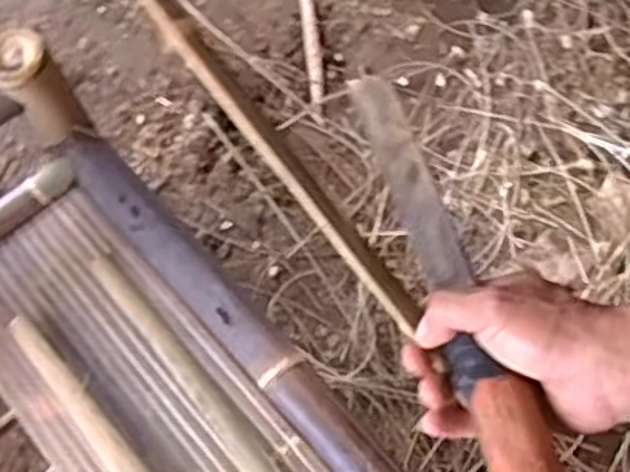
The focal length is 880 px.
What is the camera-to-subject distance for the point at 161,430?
3.525 ft

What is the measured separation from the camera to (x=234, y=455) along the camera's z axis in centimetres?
104.9

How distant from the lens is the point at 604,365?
40.8cm

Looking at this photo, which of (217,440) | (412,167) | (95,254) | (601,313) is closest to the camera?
(601,313)

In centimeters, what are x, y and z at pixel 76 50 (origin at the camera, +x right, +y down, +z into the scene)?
(-44.1, -34.6, 167.0)

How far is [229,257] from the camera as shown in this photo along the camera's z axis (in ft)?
4.842

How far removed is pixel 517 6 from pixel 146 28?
2.277 ft

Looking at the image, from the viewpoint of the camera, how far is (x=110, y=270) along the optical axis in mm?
1166

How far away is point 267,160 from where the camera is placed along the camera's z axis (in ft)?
5.025

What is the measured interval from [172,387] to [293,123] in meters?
0.618

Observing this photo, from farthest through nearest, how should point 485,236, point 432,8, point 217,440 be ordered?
1. point 432,8
2. point 485,236
3. point 217,440

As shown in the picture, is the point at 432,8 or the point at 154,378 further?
the point at 432,8

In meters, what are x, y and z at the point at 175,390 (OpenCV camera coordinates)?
(-0.167, 0.186, 1.089)

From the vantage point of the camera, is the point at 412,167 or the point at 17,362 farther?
the point at 17,362

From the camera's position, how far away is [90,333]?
1.132m

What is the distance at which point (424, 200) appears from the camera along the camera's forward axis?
53.3 cm

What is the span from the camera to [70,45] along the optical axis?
5.486 feet

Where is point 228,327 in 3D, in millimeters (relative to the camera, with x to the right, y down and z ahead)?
(-106, 113, 1111)

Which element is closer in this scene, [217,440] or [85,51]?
[217,440]

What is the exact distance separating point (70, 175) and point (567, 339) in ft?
3.069

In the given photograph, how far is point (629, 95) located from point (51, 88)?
956 mm

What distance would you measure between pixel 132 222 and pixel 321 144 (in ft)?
1.540

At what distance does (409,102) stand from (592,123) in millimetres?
326
